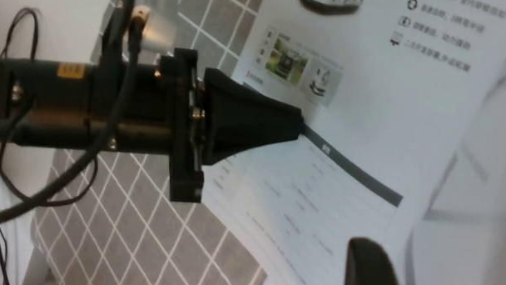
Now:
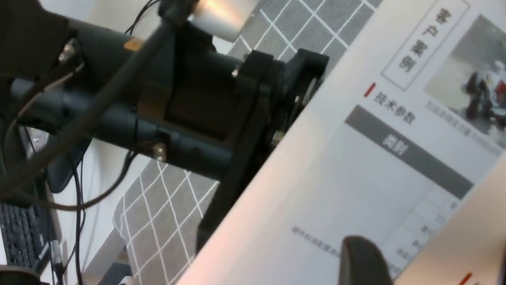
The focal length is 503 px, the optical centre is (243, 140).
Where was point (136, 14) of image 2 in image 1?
[7, 32]
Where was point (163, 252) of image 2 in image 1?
[79, 254]
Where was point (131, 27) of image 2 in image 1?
[3, 48]
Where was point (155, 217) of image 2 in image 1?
[65, 225]
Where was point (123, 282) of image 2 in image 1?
out of view
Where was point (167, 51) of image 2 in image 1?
moved
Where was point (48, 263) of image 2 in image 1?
out of view
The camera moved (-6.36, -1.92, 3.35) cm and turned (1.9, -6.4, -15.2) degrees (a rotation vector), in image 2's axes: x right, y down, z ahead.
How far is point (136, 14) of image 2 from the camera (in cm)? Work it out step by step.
Match in image 1: (7, 32)
Lens distortion: small
With the camera's turn undone = (7, 32) rotated by (-1.9, 6.4, 15.2) degrees = (105, 5)
Shift in x = 105 − 136 = -31 px
Pixels from centre = 105 − 243 = -138 px
Depth = (focal length × move right − pixels from centre × move ahead) ÷ shift = (503 × (-6.36) − (-138) × 3.35) ÷ (-31) = (-3199.08 − (-462.3)) ÷ (-31) = -2736.78 ÷ (-31) = 88.3 cm
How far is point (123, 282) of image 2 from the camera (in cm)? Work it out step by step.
Match in image 1: out of view, so can't triangulate
Depth ≈ 59.6 cm
